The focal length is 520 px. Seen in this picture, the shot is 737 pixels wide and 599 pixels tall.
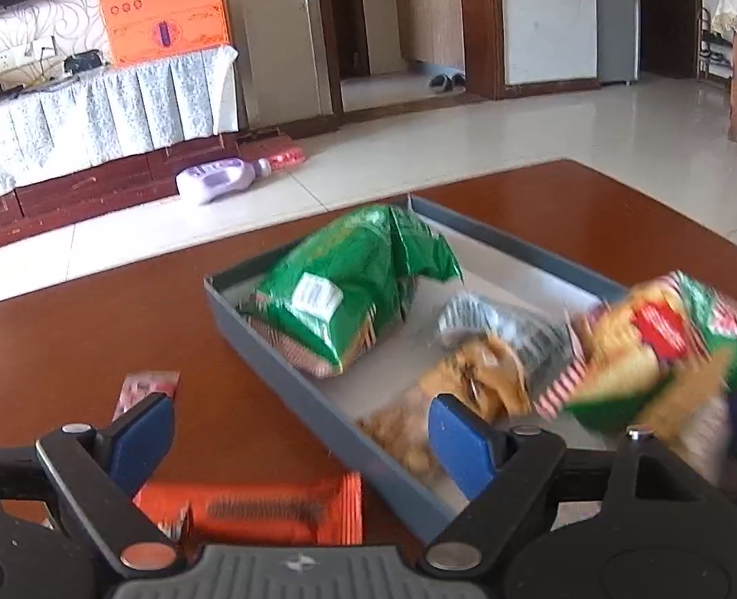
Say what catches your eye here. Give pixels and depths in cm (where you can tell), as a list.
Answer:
- silvery wrapped snack [503, 324]: 25.3 cm
- small pink-red packet [148, 386]
- orange wrapped bar [262, 515]: 20.3 cm
- shallow grey-blue tray [303, 373]
- crumpled green snack bag [344, 290]: 25.9 cm

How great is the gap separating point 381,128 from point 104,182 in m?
1.263

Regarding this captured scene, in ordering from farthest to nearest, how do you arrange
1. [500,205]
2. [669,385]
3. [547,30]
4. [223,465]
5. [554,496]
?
1. [547,30]
2. [500,205]
3. [223,465]
4. [669,385]
5. [554,496]

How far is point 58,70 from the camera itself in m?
1.709

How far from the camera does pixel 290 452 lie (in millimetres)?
248

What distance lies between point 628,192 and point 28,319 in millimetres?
573

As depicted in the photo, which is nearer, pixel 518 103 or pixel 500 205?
pixel 500 205

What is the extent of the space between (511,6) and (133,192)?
7.357ft

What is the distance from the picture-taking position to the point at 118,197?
171.2cm

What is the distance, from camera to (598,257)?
38.5 cm

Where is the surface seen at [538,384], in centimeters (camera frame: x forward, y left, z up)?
(24.2, -8.4, -4.1)

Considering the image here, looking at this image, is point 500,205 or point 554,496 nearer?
point 554,496

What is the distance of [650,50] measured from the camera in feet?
12.418

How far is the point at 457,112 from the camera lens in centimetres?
253.9

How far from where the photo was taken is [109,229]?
160.6 centimetres

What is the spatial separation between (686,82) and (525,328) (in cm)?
456.3

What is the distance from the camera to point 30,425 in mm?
260

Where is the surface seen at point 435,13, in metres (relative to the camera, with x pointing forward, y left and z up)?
(3.119, -0.507, 1.917)
